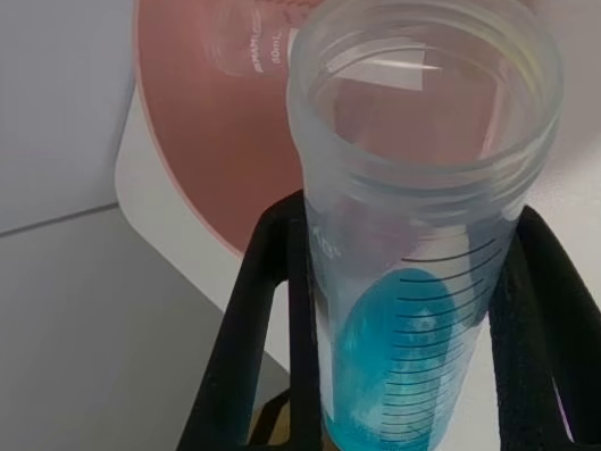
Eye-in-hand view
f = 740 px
**Does point (53, 106) sit beyond the 700 mm mark from the camera?**
No.

**Calculate the distance from point (71, 123) to point (389, 305). Answer in mm. Digits only.**
300

**Tell which is farther away: point (127, 224) or point (71, 123).**
point (127, 224)

**Which one's nearer, point (135, 235) or point (168, 109)?**
point (168, 109)

**Identify the one closer to the camera: point (21, 126) or point (389, 305).**
point (389, 305)

